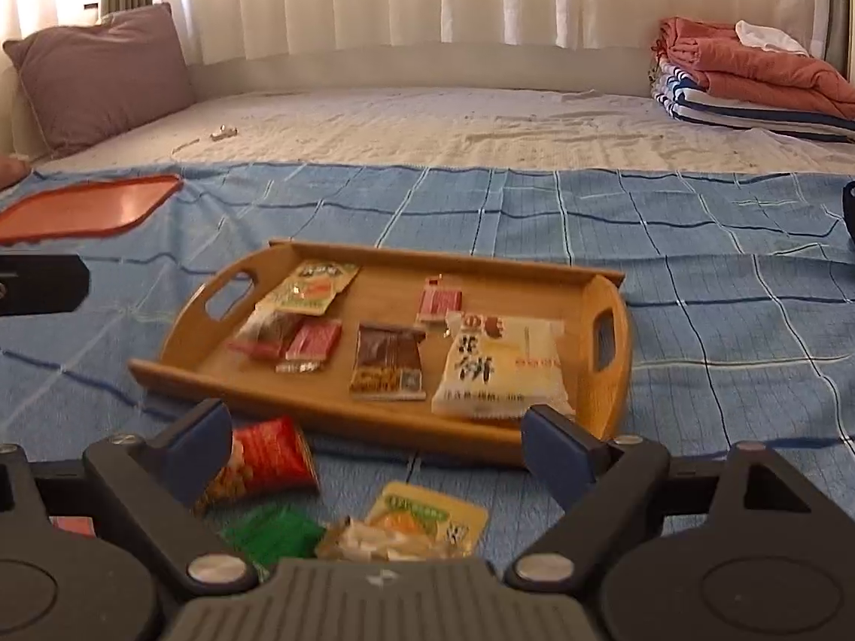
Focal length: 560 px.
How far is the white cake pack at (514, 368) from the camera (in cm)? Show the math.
True size ≈ 8.2 cm
Opposite edges: (445, 364), (561, 371)
Apparent size = √((561 − 445)² + (371 − 364)²) = 116 px
Distance = focal length × true size ÷ apparent size = 560 × 8.2 ÷ 116 = 39.6 cm
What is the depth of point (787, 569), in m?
0.047
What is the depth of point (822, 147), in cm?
98.0
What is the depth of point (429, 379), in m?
0.413
